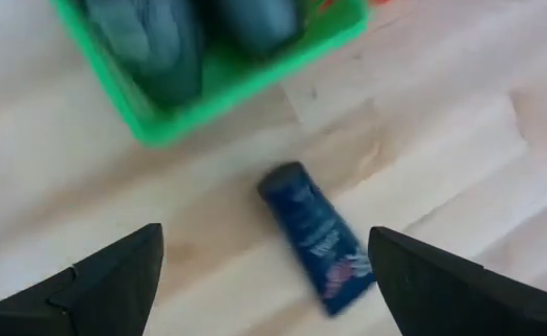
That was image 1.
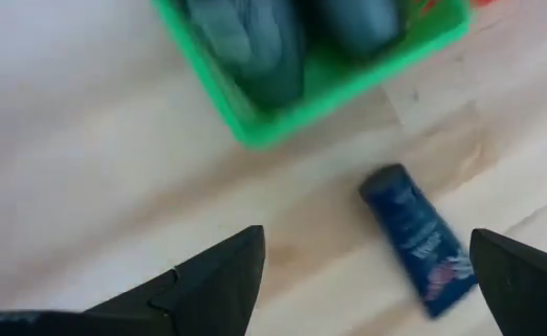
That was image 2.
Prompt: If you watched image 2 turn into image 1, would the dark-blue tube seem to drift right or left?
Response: Left.

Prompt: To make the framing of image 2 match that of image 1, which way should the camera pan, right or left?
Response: Right.

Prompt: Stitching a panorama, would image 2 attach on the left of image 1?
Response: Yes.

